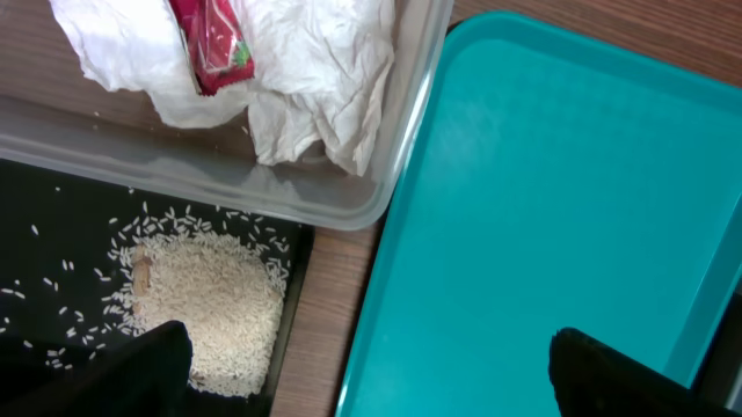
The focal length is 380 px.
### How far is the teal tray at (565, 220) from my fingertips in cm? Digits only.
25.7

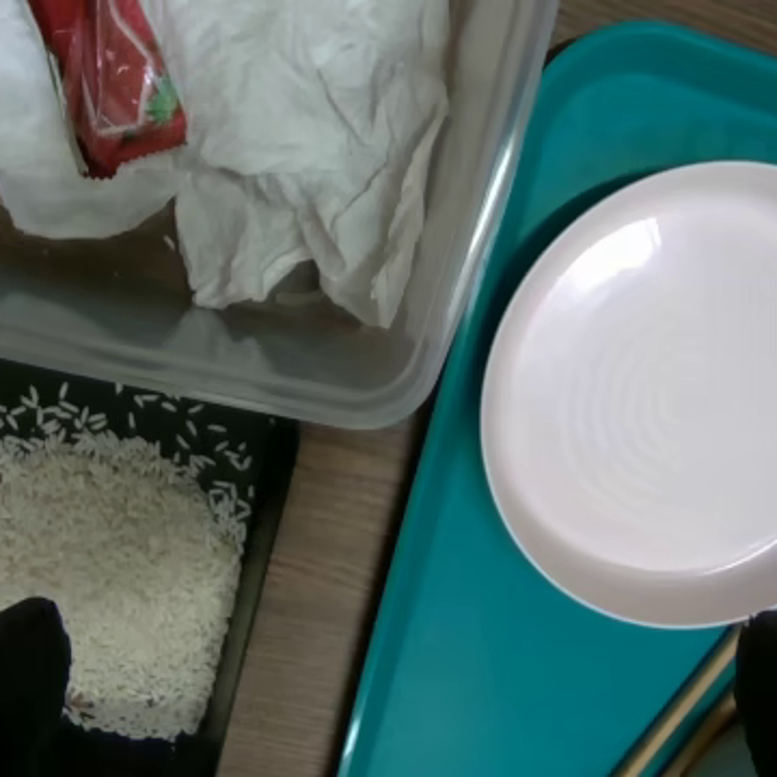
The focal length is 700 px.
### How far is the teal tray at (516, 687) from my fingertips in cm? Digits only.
24.5

